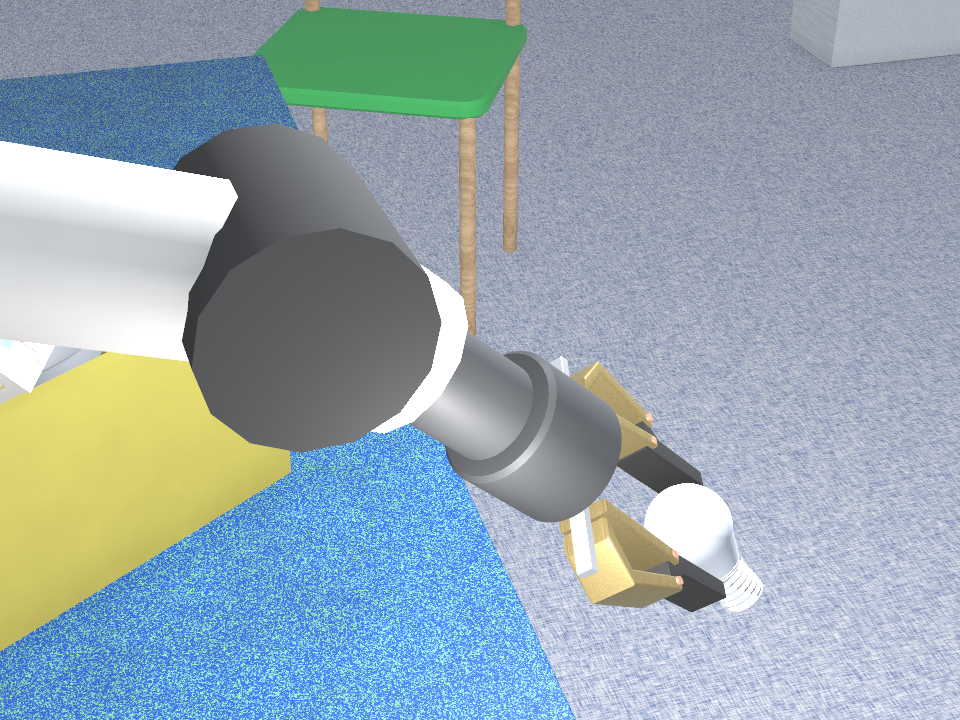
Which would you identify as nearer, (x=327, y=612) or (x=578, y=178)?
(x=327, y=612)

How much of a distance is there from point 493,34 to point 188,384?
1659mm

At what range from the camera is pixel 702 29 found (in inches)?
155.43

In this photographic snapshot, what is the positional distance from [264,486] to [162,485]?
0.11m

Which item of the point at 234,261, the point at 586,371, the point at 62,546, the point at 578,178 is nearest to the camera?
the point at 234,261

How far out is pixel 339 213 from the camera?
53.3cm

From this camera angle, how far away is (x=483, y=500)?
2126mm

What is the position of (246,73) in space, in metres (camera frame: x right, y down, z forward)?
(-0.306, -0.375, 1.862)

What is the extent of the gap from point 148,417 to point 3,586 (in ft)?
0.47

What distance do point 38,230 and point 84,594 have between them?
0.53 meters

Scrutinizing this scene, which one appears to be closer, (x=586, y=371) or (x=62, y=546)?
(x=586, y=371)

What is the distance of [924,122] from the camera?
337.9 cm

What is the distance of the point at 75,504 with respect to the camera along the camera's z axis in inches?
37.42

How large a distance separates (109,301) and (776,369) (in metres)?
2.02

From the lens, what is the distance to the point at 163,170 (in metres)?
0.55

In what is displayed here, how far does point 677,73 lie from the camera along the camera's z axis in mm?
3655

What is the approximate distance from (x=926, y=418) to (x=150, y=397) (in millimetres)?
1649

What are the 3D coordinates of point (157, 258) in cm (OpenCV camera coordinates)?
(-11.9, -3.8, 52.6)

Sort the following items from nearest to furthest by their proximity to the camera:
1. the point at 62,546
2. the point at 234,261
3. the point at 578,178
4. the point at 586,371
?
the point at 234,261, the point at 586,371, the point at 62,546, the point at 578,178

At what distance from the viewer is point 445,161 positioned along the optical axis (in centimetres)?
318.2

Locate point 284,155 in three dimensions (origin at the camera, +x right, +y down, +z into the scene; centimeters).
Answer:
(-7.9, -8.3, 57.5)

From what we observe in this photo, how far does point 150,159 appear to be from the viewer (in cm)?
162.6
